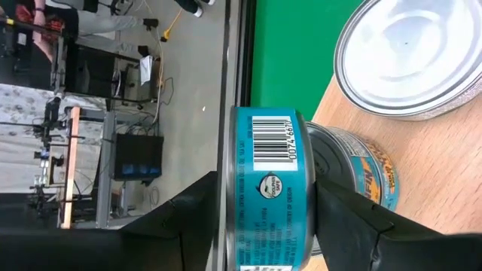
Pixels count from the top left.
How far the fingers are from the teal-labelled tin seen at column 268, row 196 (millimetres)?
22 mm.
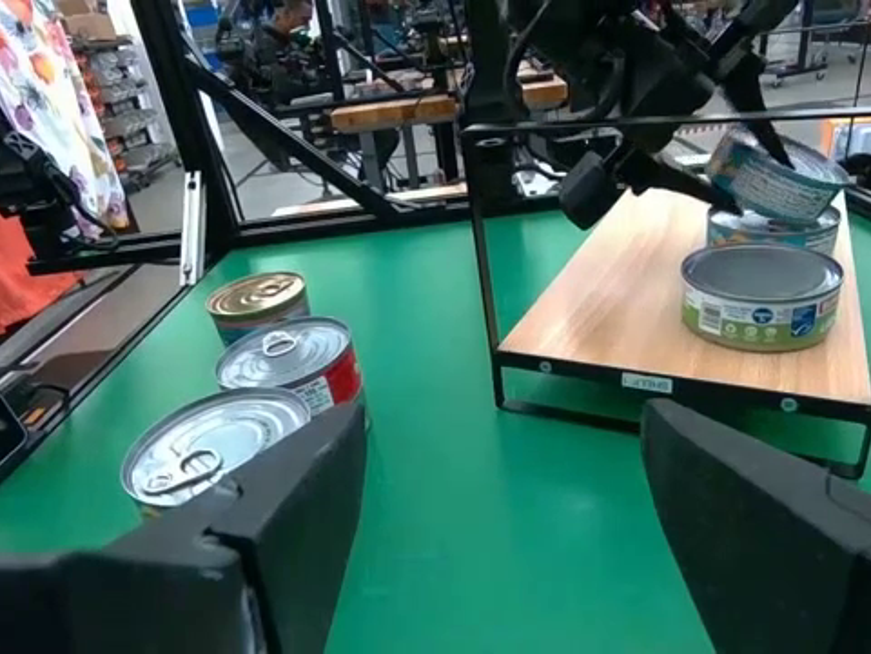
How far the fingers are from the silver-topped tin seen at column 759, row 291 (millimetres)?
266 mm.
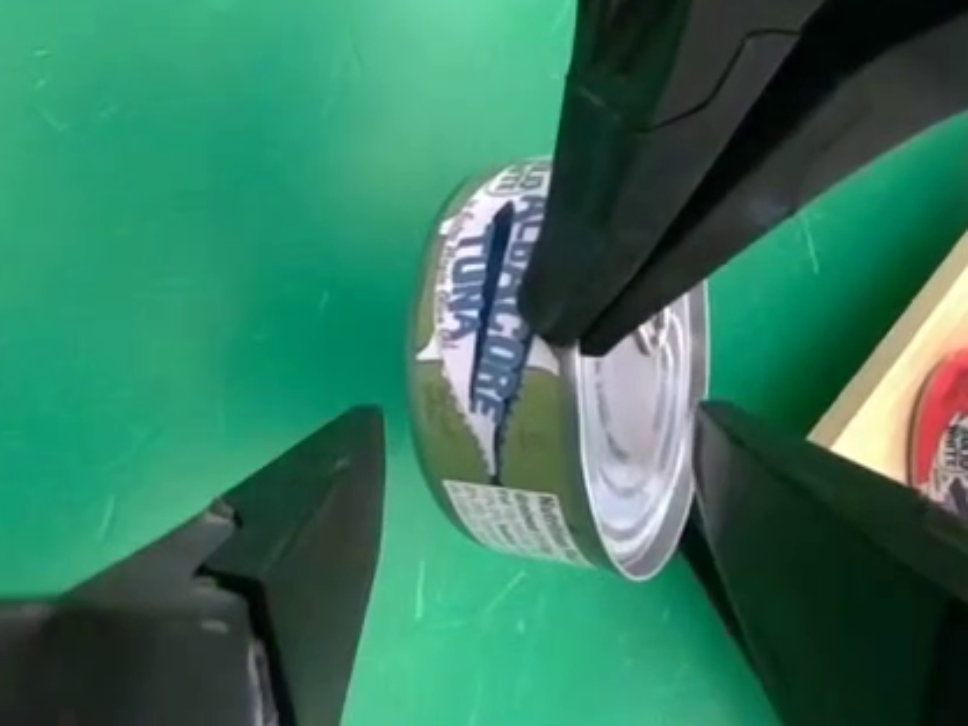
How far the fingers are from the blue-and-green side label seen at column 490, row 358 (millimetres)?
16 mm.
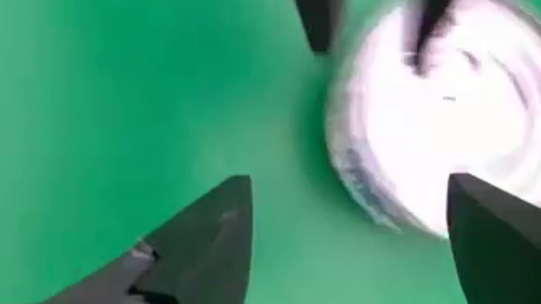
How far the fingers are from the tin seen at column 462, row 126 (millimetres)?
70 mm.
